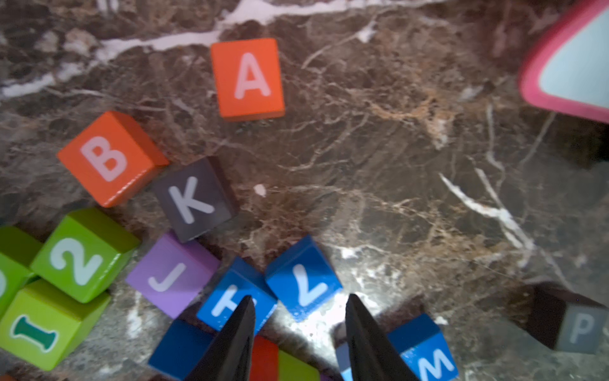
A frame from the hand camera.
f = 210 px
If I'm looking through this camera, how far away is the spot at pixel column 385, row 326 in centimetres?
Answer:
13.2
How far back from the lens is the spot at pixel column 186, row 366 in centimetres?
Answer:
10.1
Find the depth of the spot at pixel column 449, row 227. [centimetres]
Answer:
12.9
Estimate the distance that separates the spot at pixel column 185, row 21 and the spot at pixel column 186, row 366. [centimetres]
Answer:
15.6
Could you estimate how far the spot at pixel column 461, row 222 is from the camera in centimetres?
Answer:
12.9
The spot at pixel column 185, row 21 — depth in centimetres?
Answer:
10.5
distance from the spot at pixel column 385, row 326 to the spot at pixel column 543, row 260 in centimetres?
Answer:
11.0
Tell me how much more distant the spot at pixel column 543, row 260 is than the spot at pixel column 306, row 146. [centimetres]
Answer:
2.0
